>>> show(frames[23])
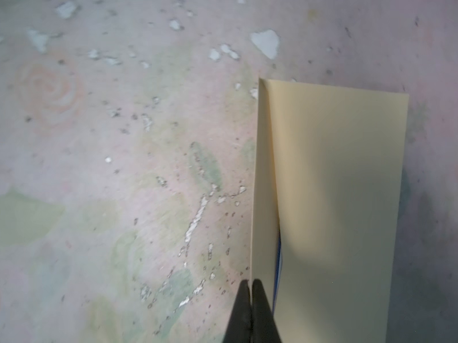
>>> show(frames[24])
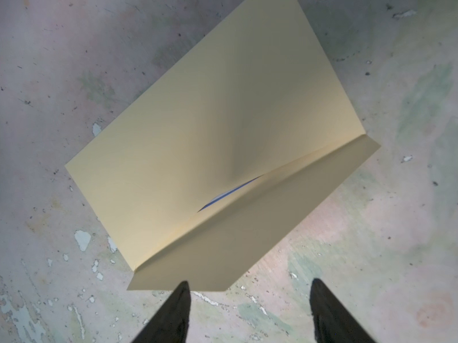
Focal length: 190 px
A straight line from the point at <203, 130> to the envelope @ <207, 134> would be 4 mm long.
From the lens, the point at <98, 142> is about 177 mm away.
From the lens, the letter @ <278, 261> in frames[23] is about 136 mm away.
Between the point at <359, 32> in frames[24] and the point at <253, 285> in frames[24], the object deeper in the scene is the point at <253, 285> in frames[24].
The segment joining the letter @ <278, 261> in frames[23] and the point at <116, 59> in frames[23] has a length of 167 mm.
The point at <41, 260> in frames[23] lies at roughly 133 mm from the camera.
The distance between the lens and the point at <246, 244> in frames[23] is 138 mm.
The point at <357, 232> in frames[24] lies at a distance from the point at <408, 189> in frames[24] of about 42 mm.
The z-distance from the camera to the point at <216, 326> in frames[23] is 137 mm.
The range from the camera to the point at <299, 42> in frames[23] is 139 mm.
